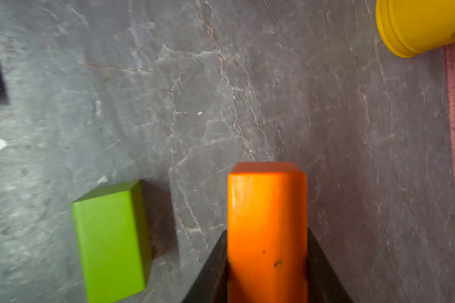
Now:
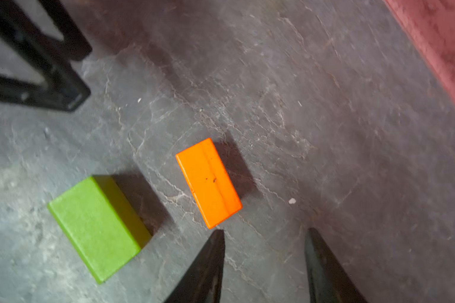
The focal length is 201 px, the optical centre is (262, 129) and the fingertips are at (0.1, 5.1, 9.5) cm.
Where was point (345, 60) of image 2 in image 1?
[394, 161]
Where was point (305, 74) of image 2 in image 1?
[355, 159]
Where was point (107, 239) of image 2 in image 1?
[117, 263]
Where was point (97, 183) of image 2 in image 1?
[132, 201]
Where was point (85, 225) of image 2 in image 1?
[101, 241]
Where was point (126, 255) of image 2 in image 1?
[132, 290]
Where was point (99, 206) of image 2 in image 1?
[124, 227]
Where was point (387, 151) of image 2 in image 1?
[389, 264]
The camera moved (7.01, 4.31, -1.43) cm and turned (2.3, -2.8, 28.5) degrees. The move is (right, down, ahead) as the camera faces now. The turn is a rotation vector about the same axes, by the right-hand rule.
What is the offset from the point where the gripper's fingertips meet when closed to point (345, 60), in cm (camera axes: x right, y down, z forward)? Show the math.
Same point in image 1: (394, 161)
Lens distortion: small
Corrected for the turn = (394, 161) rotated by (-2.3, 2.8, -28.5) degrees = (410, 98)
Parallax in x = 410 - 345 = 65 px
Pixels from centre = 410 - 262 = 148 px
Depth = (focal length · move right - pixels from centre · move ahead) / parallax = (201 · 7.01 - 148 · (-1.43)) / 65 = (1409.01 - (-211.64)) / 65 = 1620.65 / 65 = 24.9 cm
Right of the camera ≈ 10.3 cm
Down from the camera ≈ -7.9 cm
From the fingertips = (right, down, depth) - fingertips = (10.3, -7.9, 24.9) - (0.1, 5.1, 9.5) = (10.2, -13.0, 15.4) cm
Between the fingers? no
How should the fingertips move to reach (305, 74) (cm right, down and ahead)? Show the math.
Same point in image 1: (355, 159)
Lens distortion: small
Corrected for the turn = (355, 159) rotated by (-2.3, 2.8, -28.5) degrees = (372, 116)
Parallax in x = 372 - 305 = 67 px
Pixels from centre = 372 - 262 = 110 px
Depth = (focal length · move right - pixels from centre · move ahead) / parallax = (201 · 7.01 - 110 · (-1.43)) / 67 = (1409.01 - (-157.3)) / 67 = 1566.31 / 67 = 23.4 cm
Right of the camera ≈ 5.0 cm
Down from the camera ≈ -5.9 cm
From the fingertips = (right, down, depth) - fingertips = (5.0, -5.9, 23.4) - (0.1, 5.1, 9.5) = (4.9, -11.0, 13.9) cm
Between the fingers? no
